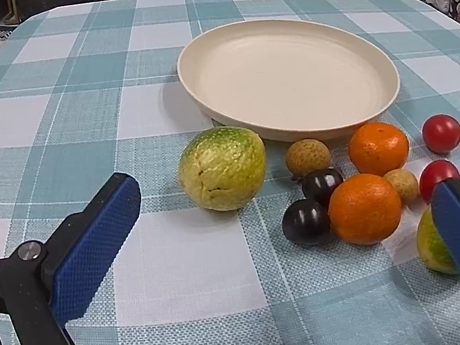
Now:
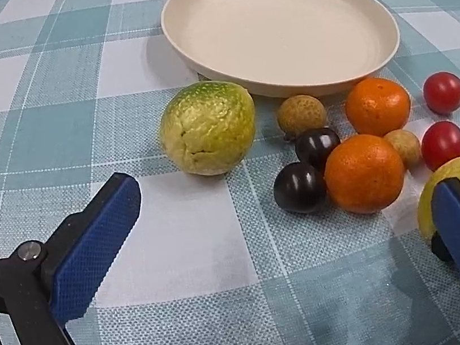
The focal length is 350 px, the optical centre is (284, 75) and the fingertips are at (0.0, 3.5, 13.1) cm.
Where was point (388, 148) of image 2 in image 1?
[387, 185]
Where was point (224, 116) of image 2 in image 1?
[238, 158]
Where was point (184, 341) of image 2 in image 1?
out of view
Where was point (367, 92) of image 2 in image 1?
[368, 136]
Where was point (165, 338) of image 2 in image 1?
out of view
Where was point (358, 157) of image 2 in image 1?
[359, 193]
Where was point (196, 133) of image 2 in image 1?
[213, 172]
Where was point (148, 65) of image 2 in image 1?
[165, 110]
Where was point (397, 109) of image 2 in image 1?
[396, 151]
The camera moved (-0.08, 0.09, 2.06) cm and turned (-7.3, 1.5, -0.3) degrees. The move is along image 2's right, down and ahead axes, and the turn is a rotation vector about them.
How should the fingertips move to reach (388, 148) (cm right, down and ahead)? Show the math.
In image 1: (387, 185)
Lens distortion: too large to triangulate
Estimated depth ≈ 16.3 cm
Right of the camera ≈ 5.1 cm
Down from the camera ≈ 3.6 cm
Offset = (right, down, depth) − fingertips = (5.1, 3.6, 16.3) − (0.0, 3.5, 13.1) = (5.1, 0.1, 3.2) cm
Between the fingers? no
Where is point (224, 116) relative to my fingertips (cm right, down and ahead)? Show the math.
In image 1: (238, 158)
Lens distortion: small
Corrected for the turn = (238, 158) rotated by (7.3, -1.5, 0.3) degrees = (229, 112)
Disparity in x = 229 − 224 = 5 px, too small to triangulate
Estimated depth ≈ 16.4 cm
Right of the camera = (x − centre x) × depth / focal length = (224 − 284) × 16.4 / 350 = -2.8 cm
Down from the camera = (y − centre y) × depth / focal length = (116 − 75) × 16.4 / 350 = 1.9 cm
Offset = (right, down, depth) − fingertips = (-2.8, 1.9, 16.4) − (0.0, 3.5, 13.1) = (-2.8, -1.6, 3.3) cm
Between the fingers? no
